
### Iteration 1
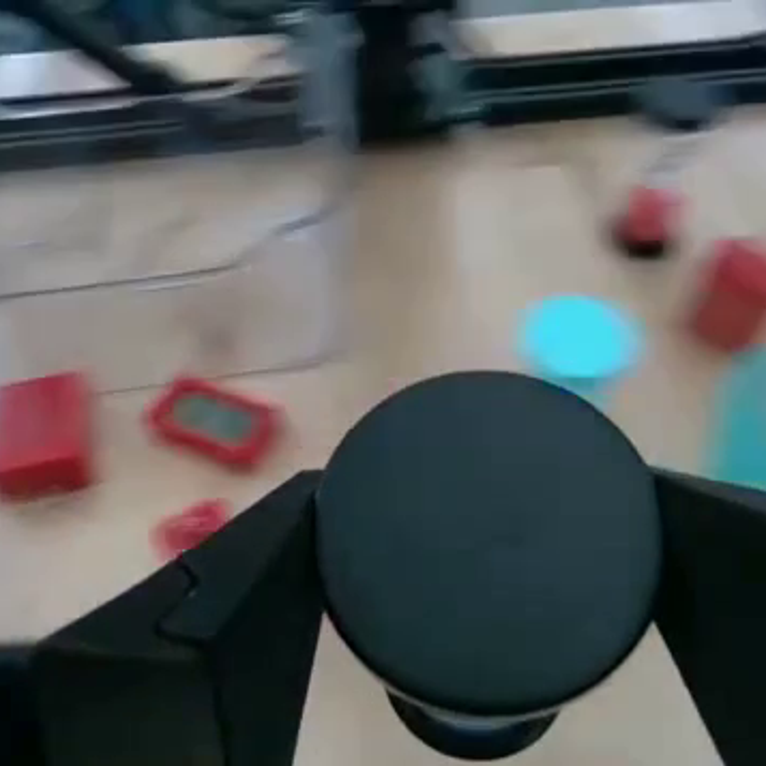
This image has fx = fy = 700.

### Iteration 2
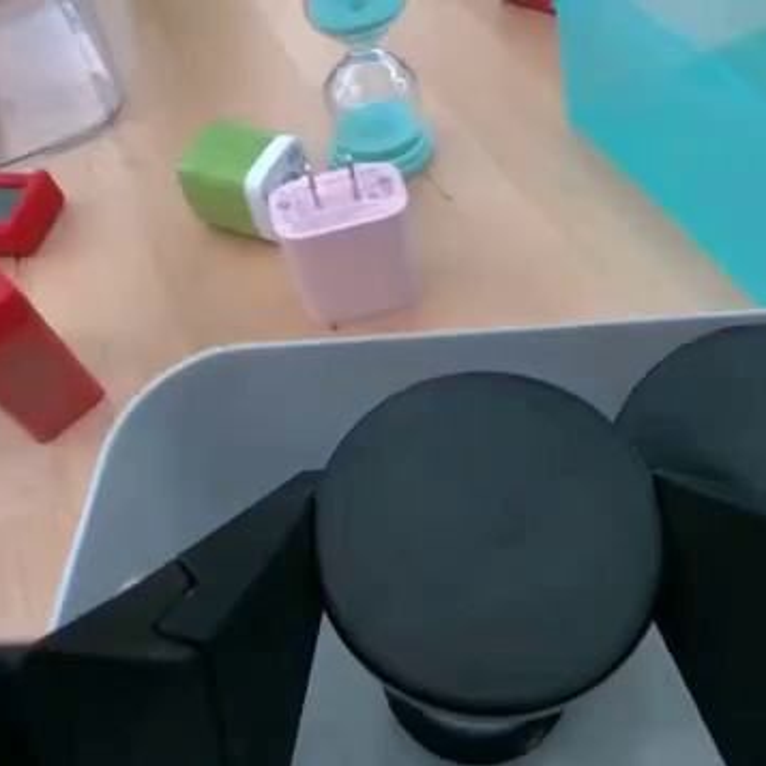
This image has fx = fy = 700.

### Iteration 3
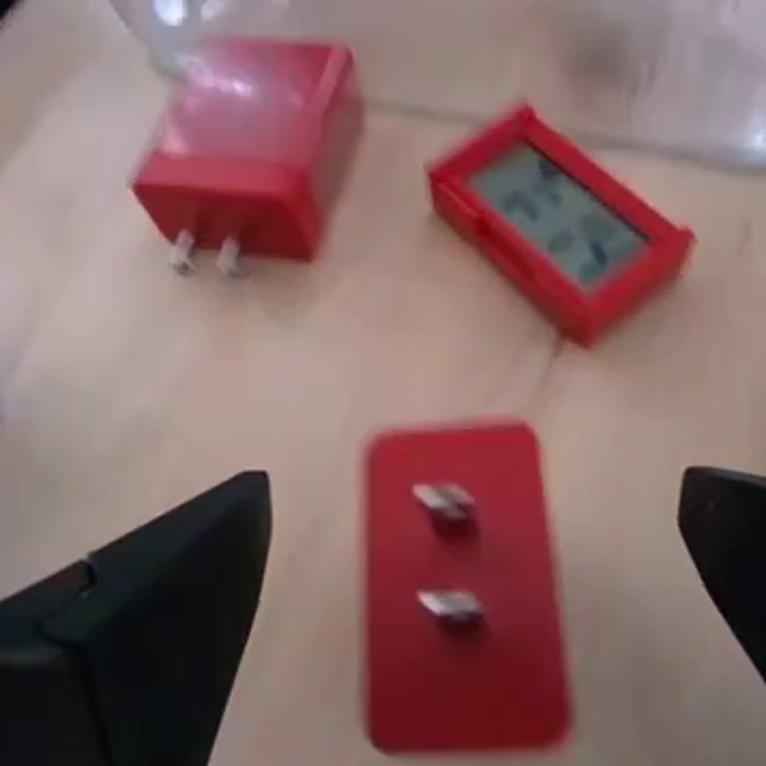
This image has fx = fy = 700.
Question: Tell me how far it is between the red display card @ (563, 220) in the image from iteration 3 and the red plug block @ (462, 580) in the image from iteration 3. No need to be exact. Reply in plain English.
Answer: The real-world distance between the red display card @ (563, 220) in the image from iteration 3 and the red plug block @ (462, 580) in the image from iteration 3 is approximately 11 cm.

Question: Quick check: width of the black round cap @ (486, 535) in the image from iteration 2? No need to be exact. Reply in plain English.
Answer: The real-world width of the black round cap @ (486, 535) in the image from iteration 2 is close to 4 cm.

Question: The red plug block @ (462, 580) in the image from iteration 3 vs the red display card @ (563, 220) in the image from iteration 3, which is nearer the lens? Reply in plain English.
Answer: Between the red plug block @ (462, 580) in the image from iteration 3 and the red display card @ (563, 220) in the image from iteration 3, the one that comes first in depth is the red plug block.

